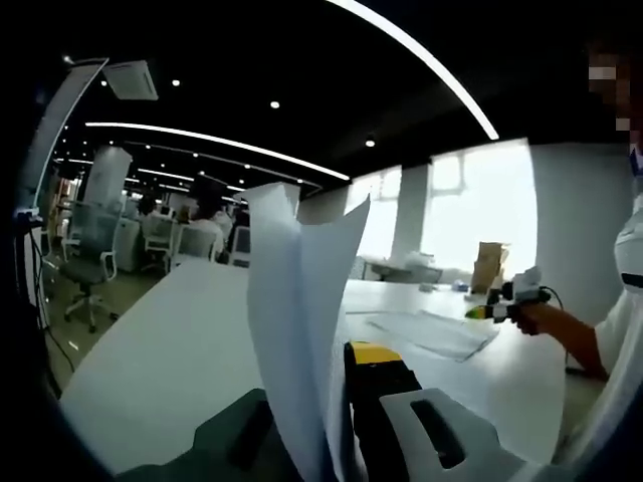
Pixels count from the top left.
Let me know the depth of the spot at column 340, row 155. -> 420 centimeters
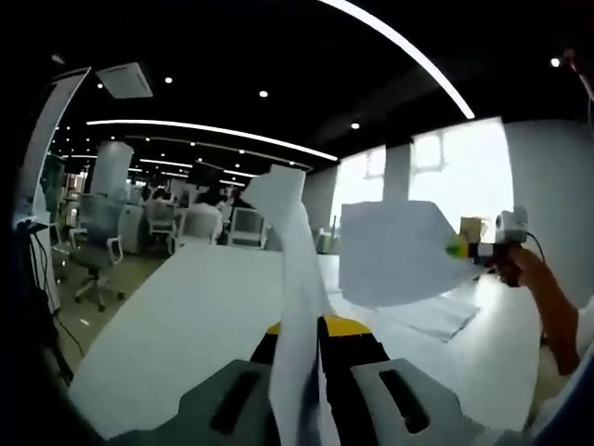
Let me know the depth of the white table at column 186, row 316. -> 26 centimeters
